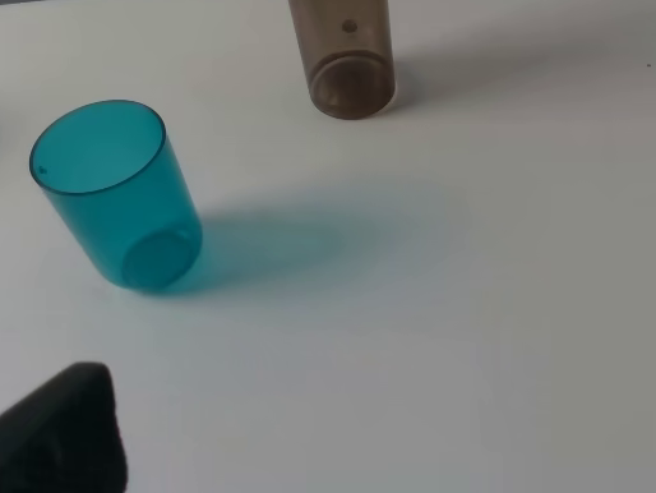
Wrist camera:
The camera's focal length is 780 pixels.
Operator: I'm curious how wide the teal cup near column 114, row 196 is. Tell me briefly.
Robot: Close to 6.2cm.
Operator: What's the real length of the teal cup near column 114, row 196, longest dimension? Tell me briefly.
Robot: Approximately 10.6cm.
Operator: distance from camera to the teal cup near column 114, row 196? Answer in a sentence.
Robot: The camera is 36.8cm from the teal cup near column 114, row 196.
